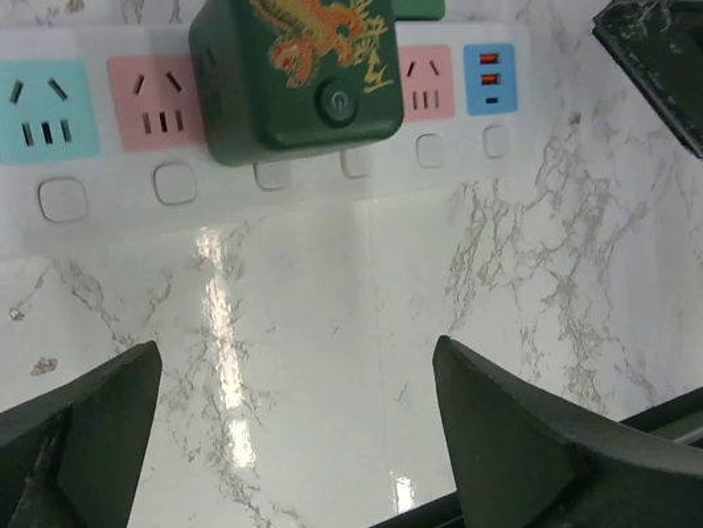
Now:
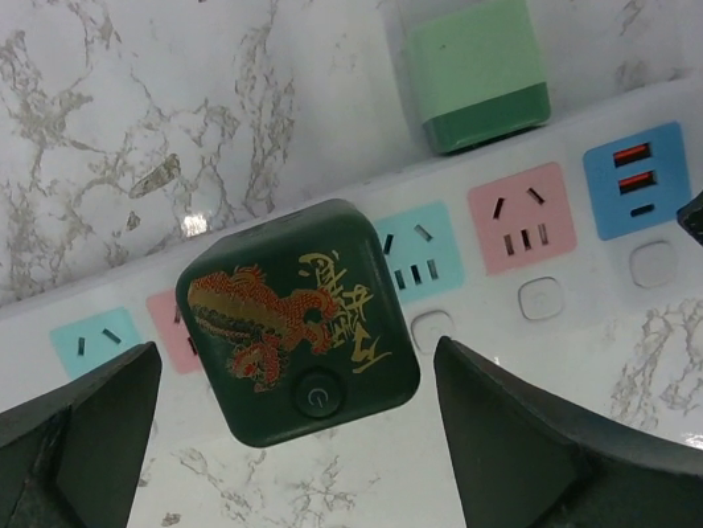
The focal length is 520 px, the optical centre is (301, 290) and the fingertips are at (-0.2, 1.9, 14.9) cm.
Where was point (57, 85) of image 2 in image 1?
out of view
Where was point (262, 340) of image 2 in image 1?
[301, 38]
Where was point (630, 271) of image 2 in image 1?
[483, 143]
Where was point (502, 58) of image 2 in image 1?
out of view
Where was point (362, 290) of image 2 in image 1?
[381, 21]
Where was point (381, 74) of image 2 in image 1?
out of view
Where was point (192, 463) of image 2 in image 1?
[86, 295]
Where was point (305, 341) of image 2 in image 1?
[334, 51]
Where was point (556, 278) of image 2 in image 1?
[441, 136]
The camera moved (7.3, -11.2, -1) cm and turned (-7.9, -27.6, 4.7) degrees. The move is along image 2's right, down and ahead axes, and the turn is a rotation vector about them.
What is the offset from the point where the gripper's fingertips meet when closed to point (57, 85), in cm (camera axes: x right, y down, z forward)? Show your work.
In image 1: out of view, so can't triangulate
Estimated depth ~ 20.7 cm
Right of the camera ~ -9.8 cm
Down from the camera ~ -8.3 cm
Offset = (right, down, depth) - fingertips = (-9.8, -8.3, 20.7) - (-0.2, 1.9, 14.9) = (-9.6, -10.2, 5.8) cm
Between the fingers? no
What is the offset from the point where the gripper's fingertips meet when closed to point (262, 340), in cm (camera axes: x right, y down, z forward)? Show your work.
In image 1: (301, 38)
Lens distortion: small
Without the rotation = (301, 38) rotated by (7.9, 27.6, -4.7) degrees = (555, -108)
Shift in y = -108 - 340 = -448 px
Pixels from centre = -108 - 290 = -398 px
Depth = (focal length * move down - pixels from centre * move ahead) / shift = (520 * (-11.2) - (-398) * (-1)) / (-448) = (-5824 - 398) / (-448) = -6222 / (-448) = 13.9 cm
Right of the camera = (x - centre x) * depth / focal length = (262 - 301) * 13.9 / 520 = -1.0 cm
Down from the camera = (y - centre y) * depth / focal length = (340 - 290) * 13.9 / 520 = 1.3 cm
Offset = (right, down, depth) - fingertips = (-1.0, 1.3, 13.9) - (-0.2, 1.9, 14.9) = (-0.8, -0.6, -1.0) cm
Between the fingers? maybe
